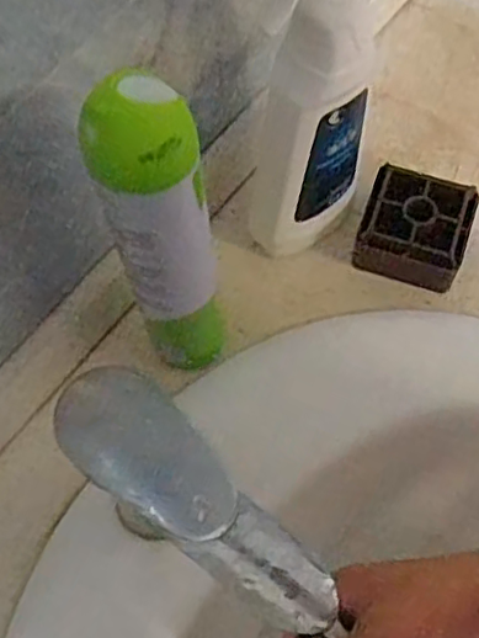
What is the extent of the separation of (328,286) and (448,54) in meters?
0.279

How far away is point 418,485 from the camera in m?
0.525

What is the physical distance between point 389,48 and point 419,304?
11.10 inches

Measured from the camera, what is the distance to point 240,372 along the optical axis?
1.739ft

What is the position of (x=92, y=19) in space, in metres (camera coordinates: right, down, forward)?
(-0.072, -0.149, 0.379)

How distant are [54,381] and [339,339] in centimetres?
20.0

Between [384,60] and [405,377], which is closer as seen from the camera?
[405,377]

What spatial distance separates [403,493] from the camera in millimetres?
527

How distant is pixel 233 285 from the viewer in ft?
1.813

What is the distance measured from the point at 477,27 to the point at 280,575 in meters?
0.559

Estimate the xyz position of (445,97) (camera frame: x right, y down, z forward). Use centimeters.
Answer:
(18.5, -19.7, 64.9)

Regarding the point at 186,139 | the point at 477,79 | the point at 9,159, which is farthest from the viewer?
the point at 477,79

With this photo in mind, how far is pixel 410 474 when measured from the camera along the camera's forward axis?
525 mm

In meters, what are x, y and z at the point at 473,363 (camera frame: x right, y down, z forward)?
(0.171, 0.033, 0.519)

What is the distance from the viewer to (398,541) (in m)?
0.526

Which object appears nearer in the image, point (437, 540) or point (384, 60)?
point (437, 540)

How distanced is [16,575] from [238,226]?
29.7 centimetres

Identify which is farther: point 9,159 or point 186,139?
point 9,159

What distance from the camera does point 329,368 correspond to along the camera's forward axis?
526mm

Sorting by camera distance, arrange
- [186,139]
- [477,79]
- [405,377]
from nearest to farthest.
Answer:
1. [186,139]
2. [405,377]
3. [477,79]

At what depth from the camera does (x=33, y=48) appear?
1.163 ft

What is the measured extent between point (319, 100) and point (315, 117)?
1.3 centimetres

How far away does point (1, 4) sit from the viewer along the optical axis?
326mm
